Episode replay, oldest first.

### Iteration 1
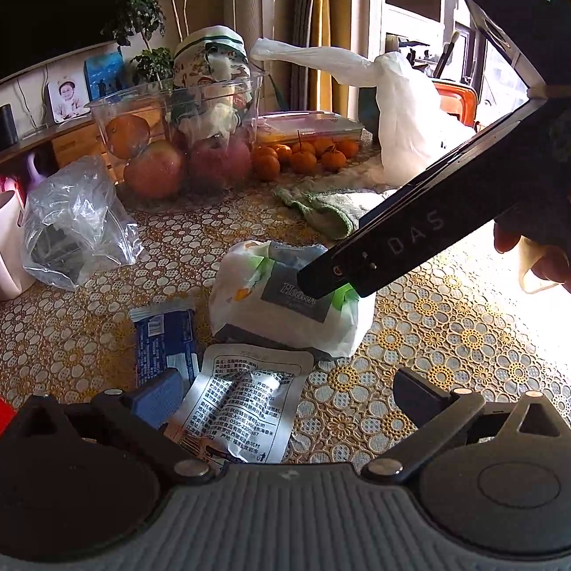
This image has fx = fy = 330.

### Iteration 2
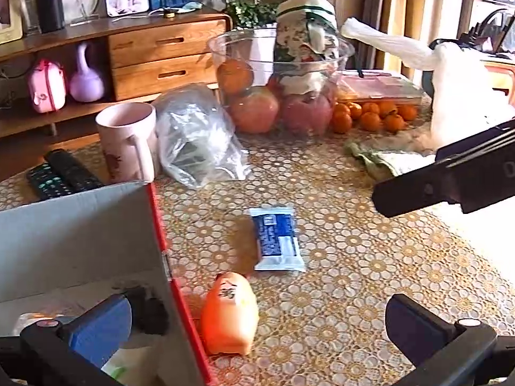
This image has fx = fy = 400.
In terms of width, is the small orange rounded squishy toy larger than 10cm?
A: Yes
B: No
B

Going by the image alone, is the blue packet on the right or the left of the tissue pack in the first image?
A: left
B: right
A

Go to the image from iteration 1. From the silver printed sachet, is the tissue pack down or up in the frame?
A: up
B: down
A

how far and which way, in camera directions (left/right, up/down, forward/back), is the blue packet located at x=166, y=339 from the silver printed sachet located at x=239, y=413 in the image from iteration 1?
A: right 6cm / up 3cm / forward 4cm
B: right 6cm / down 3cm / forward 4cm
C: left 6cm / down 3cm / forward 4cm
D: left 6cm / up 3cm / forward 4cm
D

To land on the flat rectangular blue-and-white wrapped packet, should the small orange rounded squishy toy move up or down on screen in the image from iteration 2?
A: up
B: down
A

